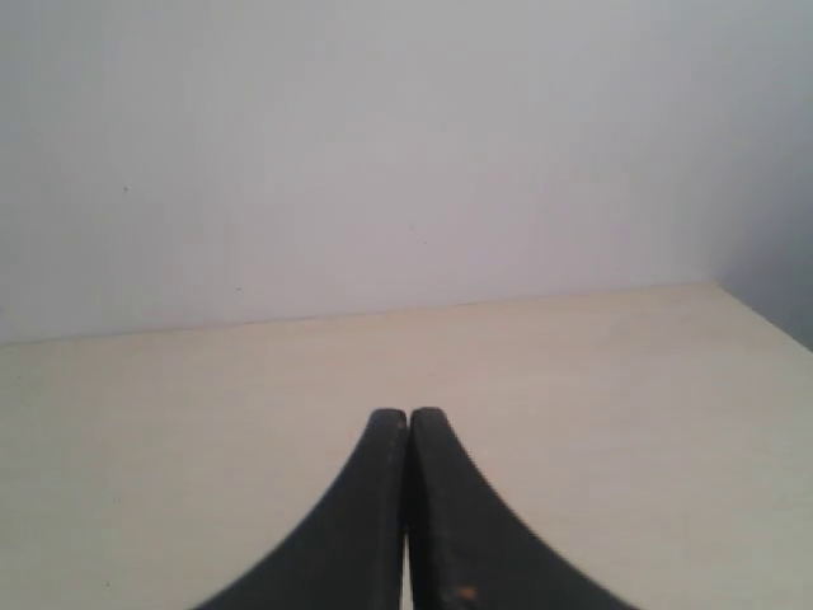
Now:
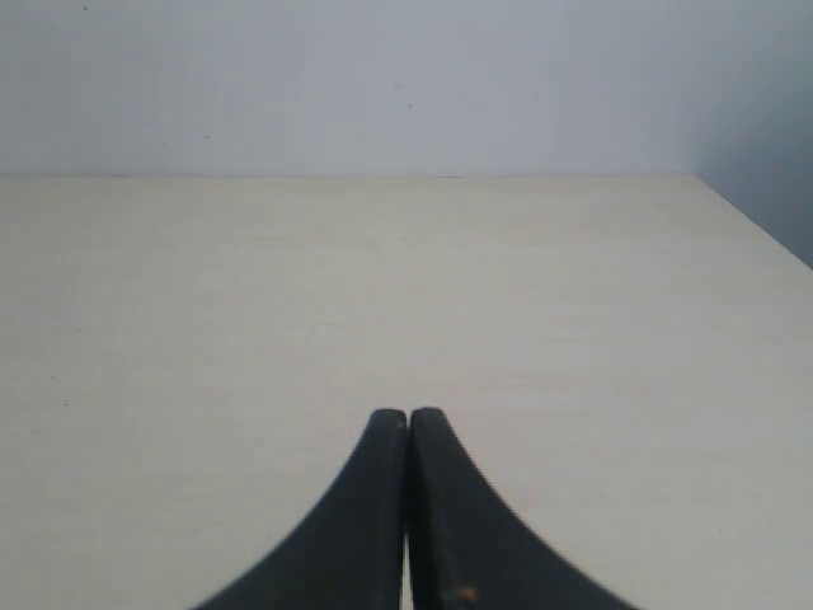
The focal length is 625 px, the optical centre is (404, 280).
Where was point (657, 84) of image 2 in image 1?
[664, 202]
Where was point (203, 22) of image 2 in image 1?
[235, 187]
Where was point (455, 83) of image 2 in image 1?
[470, 218]
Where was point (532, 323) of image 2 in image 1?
[569, 456]
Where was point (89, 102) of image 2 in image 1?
[132, 265]
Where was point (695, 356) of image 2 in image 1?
[741, 482]
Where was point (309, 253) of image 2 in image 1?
[341, 396]
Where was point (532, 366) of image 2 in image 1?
[574, 505]
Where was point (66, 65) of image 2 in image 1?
[112, 235]
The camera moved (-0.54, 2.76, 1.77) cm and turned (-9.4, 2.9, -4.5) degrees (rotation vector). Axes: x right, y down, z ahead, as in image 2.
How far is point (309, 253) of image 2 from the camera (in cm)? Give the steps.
In image 1: (341, 396)
Lens distortion: small
With the camera's turn undone = (341, 396) rotated by (9.4, -2.9, 4.5) degrees = (305, 286)
Shift in y = 286 - 253 = 33 px
Pixels from centre = 286 - 280 = 6 px
Depth = (focal length * move down - pixels from centre * move ahead) / shift = (625 * 2.76 - 6 * 1.77) / 33 = (1725 - 10.62) / 33 = 1714.38 / 33 = 52.0 cm
